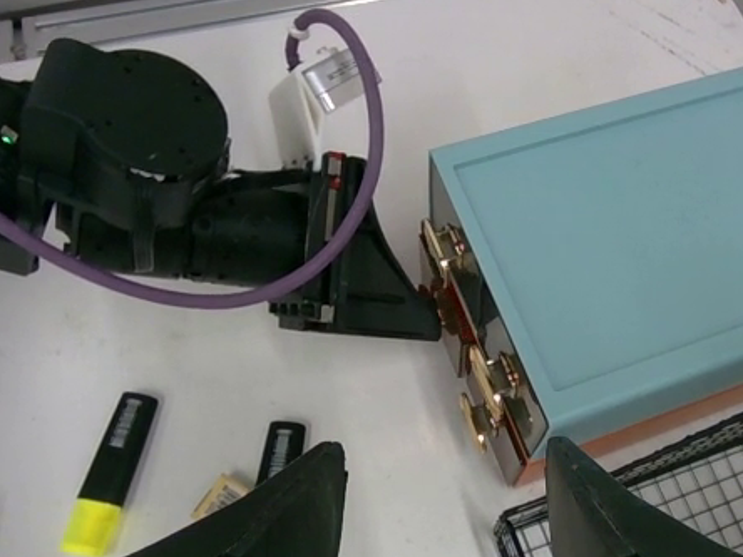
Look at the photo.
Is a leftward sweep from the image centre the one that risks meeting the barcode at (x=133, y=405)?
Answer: yes
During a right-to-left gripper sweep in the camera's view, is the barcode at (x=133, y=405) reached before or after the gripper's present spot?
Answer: after
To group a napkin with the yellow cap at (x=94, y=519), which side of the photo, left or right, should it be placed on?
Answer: left
